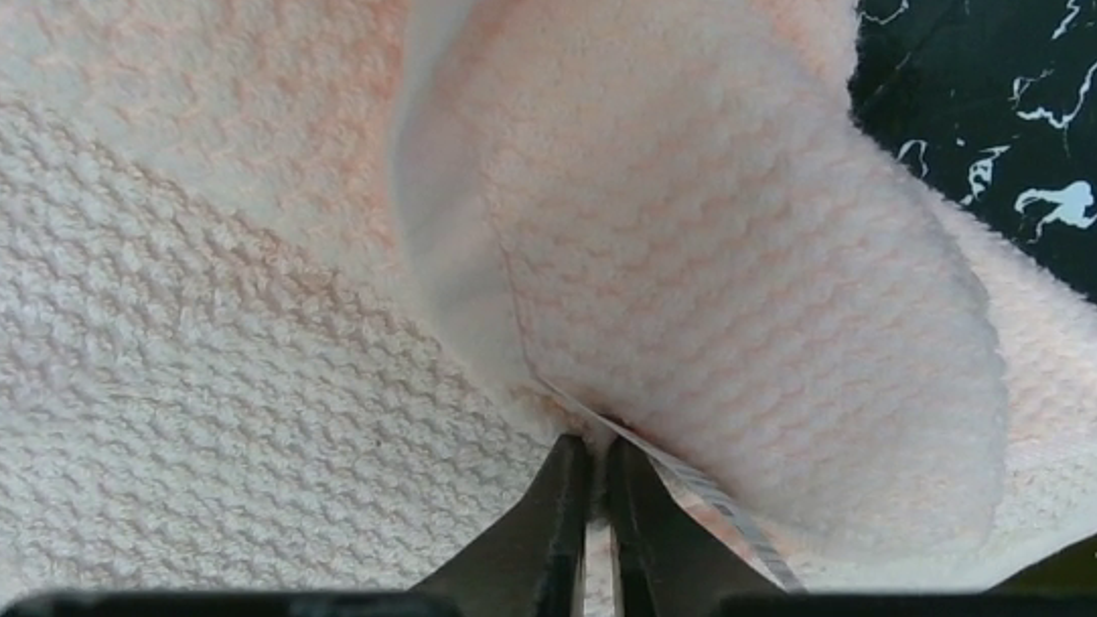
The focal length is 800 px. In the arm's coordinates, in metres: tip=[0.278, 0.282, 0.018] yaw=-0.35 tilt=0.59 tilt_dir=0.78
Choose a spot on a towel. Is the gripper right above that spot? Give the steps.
Towel: at (357, 165)
Where the gripper would land: (596, 459)
Offset right in the picture: about -0.037 m
Offset up in the picture: about 0.055 m
Picture right, in the arm's axes = (cos(yaw), sin(yaw)) = (cos(-0.35), sin(-0.35)) = (0.939, -0.343)
Picture up, in the arm's axes = (-sin(yaw), cos(yaw)) = (0.343, 0.939)
Move = offset right * picture right + offset up * picture up = -0.037 * (0.939, -0.343) + 0.055 * (0.343, 0.939) = (-0.016, 0.064) m
Target = tip + move = (0.278, 0.282) + (-0.016, 0.064) = (0.262, 0.346) m
Length of the move = sqrt((-0.016)^2 + 0.064^2) = 0.066 m
Lined up (within 0.02 m)? 0.066 >= 0.02, so no
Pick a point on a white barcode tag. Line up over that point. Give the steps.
White barcode tag: at (700, 484)
Where the gripper would land: (596, 459)
Offset right in the picture: about 0.017 m
Offset up in the picture: about -0.003 m
Picture right, in the arm's axes = (cos(yaw), sin(yaw)) = (cos(-0.35), sin(-0.35)) = (0.939, -0.343)
Picture up, in the arm's axes = (-sin(yaw), cos(yaw)) = (0.343, 0.939)
Move = offset right * picture right + offset up * picture up = 0.017 * (0.939, -0.343) + (-0.003) * (0.343, 0.939) = (0.015, -0.009) m
Target = tip + move = (0.278, 0.282) + (0.015, -0.009) = (0.293, 0.273) m
Length of the move = sqrt(0.015^2 + (-0.009)^2) = 0.017 m
Lined up to begin with (within 0.02 m)? 0.017 < 0.02, so yes
